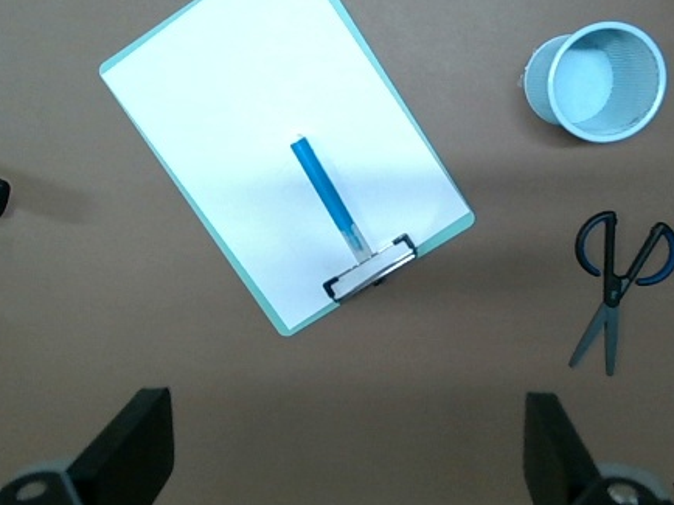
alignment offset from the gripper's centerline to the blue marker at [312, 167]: left: 0.059 meters / up: 0.035 meters
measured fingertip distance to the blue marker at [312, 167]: 0.396 meters
